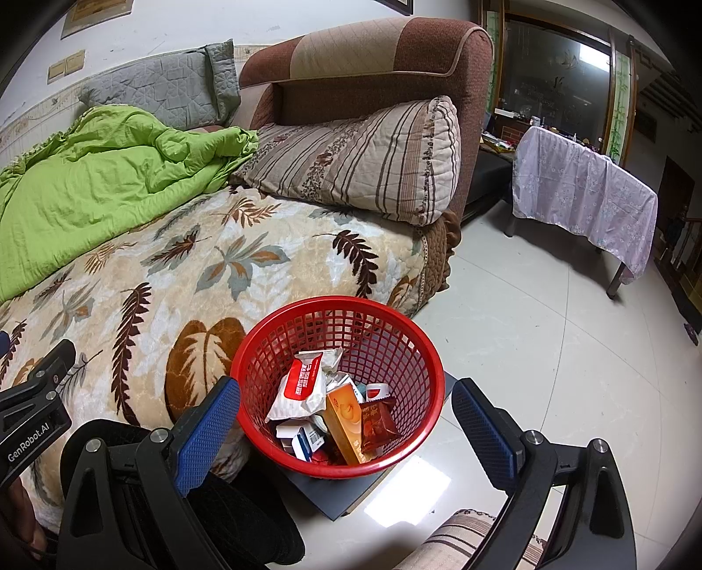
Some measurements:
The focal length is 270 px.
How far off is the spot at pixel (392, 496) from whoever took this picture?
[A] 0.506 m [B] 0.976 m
[A]
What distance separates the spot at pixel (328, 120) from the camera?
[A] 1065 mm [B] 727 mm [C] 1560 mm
[B]
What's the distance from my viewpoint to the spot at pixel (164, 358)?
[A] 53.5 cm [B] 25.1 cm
[B]
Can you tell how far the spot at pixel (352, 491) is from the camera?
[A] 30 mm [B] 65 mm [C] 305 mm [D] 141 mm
[C]
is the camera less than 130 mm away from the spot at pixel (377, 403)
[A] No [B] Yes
[A]
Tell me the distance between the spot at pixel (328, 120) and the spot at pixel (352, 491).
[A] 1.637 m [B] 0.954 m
[B]
